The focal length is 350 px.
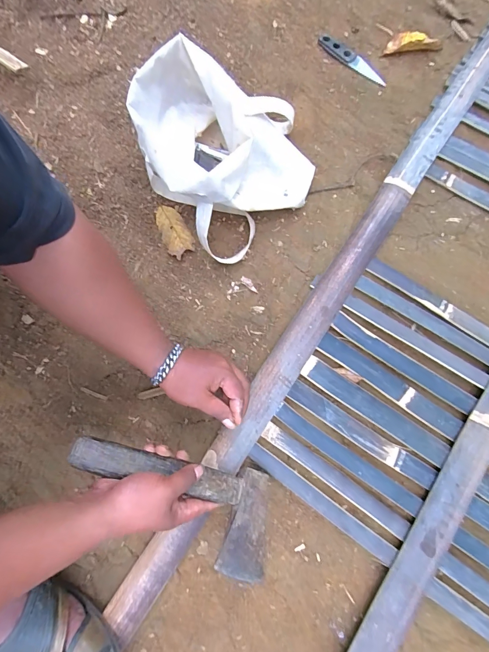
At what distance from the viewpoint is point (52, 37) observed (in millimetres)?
625

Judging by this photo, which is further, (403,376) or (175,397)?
(403,376)

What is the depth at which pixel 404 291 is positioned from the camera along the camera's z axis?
54.8cm

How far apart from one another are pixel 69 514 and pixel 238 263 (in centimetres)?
40.3

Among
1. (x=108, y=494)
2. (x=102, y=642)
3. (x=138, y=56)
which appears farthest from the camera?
(x=138, y=56)

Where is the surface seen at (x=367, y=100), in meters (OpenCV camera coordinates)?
(0.229, -0.418, 0.639)

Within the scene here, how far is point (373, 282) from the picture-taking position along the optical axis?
1.806 feet

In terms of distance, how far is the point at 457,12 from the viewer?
683 mm

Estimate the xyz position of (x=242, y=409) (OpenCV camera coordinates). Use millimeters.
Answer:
(-2, 110, 451)

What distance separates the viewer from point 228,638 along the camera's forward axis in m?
0.456

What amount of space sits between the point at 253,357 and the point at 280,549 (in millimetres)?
271

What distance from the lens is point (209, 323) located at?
1.789ft

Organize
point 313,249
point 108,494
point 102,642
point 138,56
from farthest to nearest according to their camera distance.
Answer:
point 138,56, point 313,249, point 102,642, point 108,494

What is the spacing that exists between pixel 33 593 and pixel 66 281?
0.374 metres

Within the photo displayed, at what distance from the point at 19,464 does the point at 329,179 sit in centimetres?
66.0

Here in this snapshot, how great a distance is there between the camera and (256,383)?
506mm

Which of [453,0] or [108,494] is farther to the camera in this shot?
[453,0]

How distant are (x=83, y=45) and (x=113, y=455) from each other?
71.2 cm

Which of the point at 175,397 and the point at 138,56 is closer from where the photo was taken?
the point at 175,397

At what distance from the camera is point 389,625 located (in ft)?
1.406

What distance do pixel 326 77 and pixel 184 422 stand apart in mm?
668

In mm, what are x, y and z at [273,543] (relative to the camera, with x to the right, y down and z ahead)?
(40, 306, 484)

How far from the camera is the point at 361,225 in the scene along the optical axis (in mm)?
561
